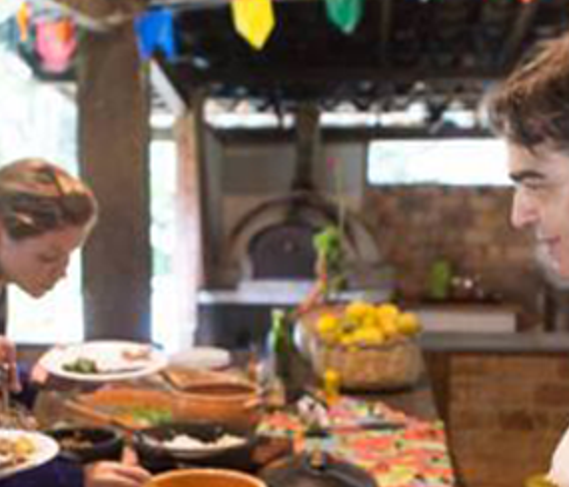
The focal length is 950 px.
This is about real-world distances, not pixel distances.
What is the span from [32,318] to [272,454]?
25.5ft

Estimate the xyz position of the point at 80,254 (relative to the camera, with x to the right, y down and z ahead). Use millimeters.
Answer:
(-1137, 62, 5284)

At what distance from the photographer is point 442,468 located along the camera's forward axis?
229 cm

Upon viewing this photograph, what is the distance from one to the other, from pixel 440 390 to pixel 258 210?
18.9ft

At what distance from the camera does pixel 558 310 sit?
32.0 ft

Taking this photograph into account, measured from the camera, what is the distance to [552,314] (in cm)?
988

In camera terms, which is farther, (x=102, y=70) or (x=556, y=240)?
(x=102, y=70)

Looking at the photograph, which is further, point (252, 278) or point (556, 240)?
point (252, 278)

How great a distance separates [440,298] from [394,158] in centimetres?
167

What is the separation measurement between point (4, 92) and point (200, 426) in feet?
19.5

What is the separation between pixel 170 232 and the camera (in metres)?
10.3

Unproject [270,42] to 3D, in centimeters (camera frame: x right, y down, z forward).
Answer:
(-13, -172, 839)

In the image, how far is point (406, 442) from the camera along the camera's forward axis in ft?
8.42

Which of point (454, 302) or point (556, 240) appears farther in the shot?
point (454, 302)

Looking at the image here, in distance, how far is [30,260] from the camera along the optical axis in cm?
257

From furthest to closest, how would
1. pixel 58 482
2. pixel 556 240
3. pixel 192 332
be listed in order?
pixel 192 332
pixel 58 482
pixel 556 240

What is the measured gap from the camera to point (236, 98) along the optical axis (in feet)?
32.9

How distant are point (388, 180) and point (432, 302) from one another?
1.49 metres

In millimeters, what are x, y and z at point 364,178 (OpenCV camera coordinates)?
(850, -683, 10321)

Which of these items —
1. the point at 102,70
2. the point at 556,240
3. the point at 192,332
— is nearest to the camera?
the point at 556,240

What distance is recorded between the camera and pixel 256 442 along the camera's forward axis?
2099mm

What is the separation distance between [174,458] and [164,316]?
339 inches

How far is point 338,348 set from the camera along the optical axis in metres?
3.18
